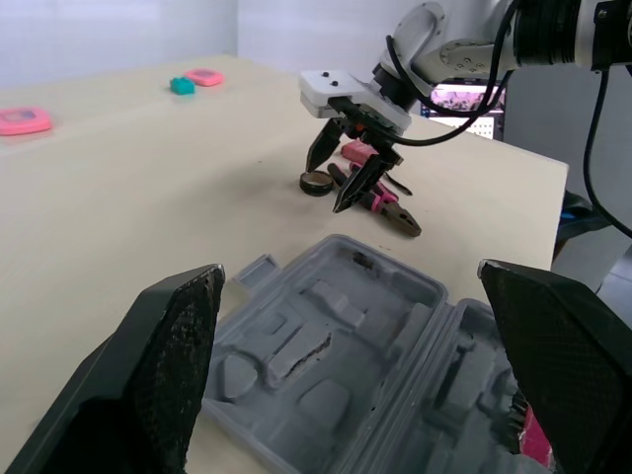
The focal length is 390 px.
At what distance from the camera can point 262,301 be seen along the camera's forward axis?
0.976ft

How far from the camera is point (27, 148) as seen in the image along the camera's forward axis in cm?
45.7

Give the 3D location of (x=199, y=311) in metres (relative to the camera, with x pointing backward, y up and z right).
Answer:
(-0.085, -0.016, -0.026)

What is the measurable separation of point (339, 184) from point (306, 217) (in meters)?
0.078

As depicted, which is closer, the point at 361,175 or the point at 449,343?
the point at 449,343

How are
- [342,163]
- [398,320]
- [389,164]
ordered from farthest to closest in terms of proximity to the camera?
[342,163] → [389,164] → [398,320]

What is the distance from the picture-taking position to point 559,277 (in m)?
0.078

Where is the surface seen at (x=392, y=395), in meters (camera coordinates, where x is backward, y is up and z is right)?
(-0.243, -0.100, 0.047)

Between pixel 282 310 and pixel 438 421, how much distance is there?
0.130 meters

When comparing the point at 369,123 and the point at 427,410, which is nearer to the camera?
the point at 427,410

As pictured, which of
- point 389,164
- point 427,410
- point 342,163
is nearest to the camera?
point 427,410

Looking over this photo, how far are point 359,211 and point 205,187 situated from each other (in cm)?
17.4

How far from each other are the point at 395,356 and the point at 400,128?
0.658 feet

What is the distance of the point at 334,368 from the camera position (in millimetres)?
263

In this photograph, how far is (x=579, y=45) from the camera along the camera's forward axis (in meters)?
0.259

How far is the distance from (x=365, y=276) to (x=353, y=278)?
0.040 ft

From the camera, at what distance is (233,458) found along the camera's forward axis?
21.3cm

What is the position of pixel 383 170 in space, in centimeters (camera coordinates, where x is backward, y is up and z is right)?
(-38.2, 6.6, 6.5)

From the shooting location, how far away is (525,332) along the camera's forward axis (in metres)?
0.081

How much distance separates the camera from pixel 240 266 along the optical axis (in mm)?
334

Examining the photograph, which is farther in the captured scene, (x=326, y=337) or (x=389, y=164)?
(x=389, y=164)

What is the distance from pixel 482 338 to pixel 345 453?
14.9 cm

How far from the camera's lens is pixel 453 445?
230 mm
